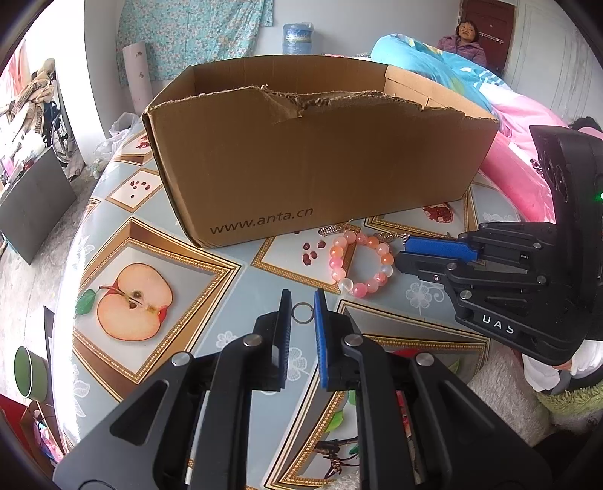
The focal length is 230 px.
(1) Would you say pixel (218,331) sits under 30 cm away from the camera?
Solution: Yes
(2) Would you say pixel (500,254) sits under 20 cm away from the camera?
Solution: Yes
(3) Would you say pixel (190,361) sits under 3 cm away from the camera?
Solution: No
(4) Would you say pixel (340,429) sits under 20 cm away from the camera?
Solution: Yes
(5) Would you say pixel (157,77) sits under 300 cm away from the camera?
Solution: Yes
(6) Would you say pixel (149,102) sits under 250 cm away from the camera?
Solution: Yes
